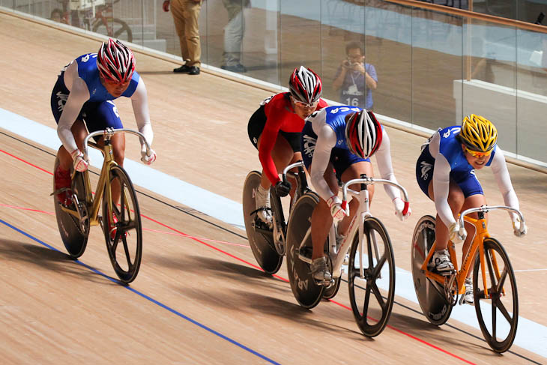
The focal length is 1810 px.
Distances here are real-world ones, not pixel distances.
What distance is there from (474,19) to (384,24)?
5.30 feet

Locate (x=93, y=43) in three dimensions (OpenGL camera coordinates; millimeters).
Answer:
(-2465, 1896, -24719)

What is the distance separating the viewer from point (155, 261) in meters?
10.5

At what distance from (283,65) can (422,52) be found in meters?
3.52

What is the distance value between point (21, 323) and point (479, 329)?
2580mm

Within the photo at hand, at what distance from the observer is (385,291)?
942cm

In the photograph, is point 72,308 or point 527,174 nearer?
point 72,308

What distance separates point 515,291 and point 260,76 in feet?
45.6

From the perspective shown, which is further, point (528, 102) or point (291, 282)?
point (528, 102)

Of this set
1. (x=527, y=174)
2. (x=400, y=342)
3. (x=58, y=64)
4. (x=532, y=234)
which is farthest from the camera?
(x=58, y=64)

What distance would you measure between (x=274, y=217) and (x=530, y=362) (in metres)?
2.09

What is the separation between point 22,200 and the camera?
12.3 meters

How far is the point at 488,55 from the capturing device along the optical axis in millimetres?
16844

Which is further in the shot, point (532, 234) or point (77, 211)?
point (532, 234)

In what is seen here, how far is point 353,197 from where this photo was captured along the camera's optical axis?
29.5 feet

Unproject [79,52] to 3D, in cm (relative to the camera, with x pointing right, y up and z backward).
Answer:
(-253, 171, -2364)

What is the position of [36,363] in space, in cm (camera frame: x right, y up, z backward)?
(-97, -74, -741)

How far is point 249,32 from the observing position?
2169 cm

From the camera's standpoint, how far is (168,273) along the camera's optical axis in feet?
33.2

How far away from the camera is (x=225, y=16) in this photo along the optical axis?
22109mm

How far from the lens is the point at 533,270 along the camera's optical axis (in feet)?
37.2

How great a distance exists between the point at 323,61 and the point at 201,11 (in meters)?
3.14

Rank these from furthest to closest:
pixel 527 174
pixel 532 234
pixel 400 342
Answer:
pixel 527 174, pixel 532 234, pixel 400 342
